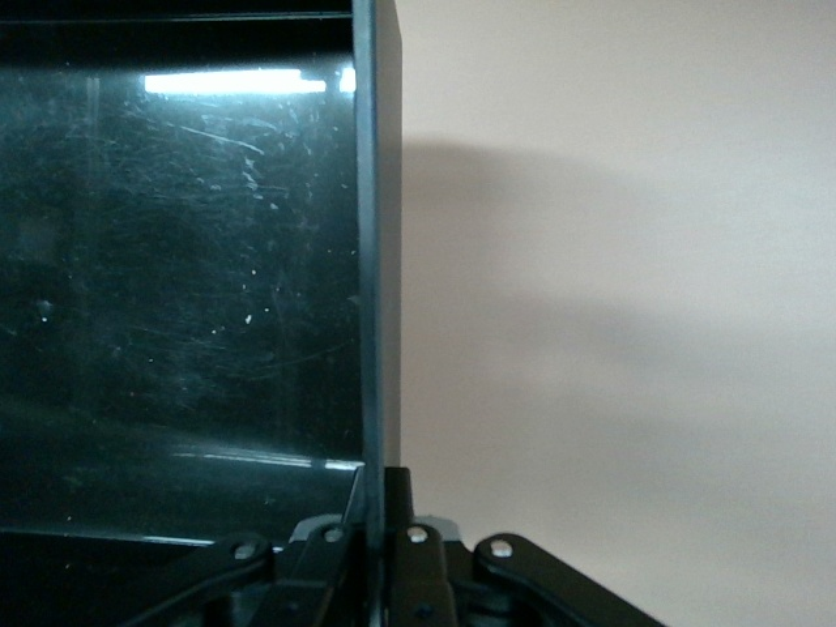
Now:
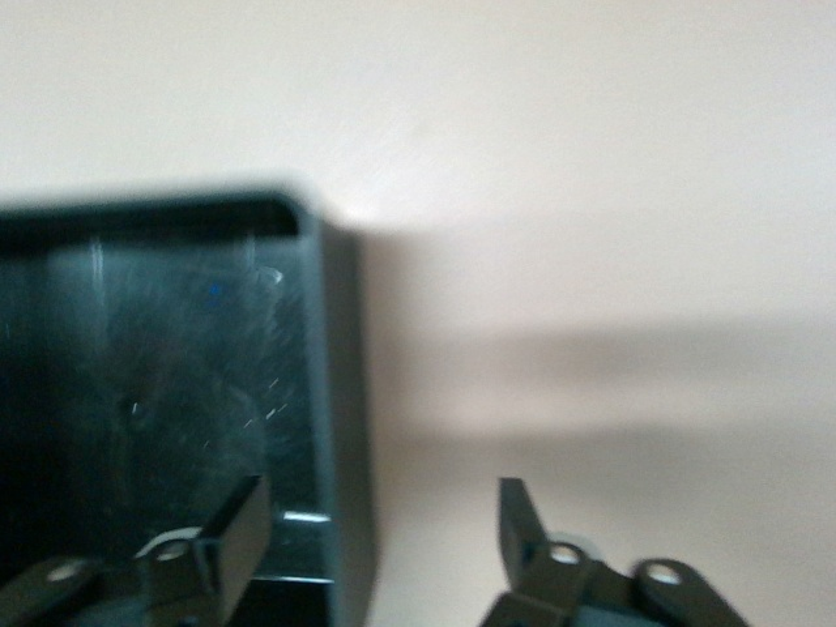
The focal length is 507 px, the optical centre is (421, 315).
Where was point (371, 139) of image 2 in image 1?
out of view
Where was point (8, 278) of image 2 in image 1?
out of view
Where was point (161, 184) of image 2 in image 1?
out of view
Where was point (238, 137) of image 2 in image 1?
out of view
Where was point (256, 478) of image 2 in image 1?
on the gripper
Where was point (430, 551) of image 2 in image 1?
out of view
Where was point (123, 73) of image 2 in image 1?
out of view
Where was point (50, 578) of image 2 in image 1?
on the gripper
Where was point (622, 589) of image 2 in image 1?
on the gripper
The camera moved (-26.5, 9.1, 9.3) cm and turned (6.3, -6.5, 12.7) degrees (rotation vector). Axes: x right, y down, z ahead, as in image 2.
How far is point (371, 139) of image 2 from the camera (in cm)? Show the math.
Same point in image 1: out of view, so can't triangulate
Depth by eye ≈ 27.4 cm
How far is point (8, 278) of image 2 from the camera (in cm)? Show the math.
Same point in image 1: out of view, so can't triangulate
Depth by eye ≈ 30.4 cm
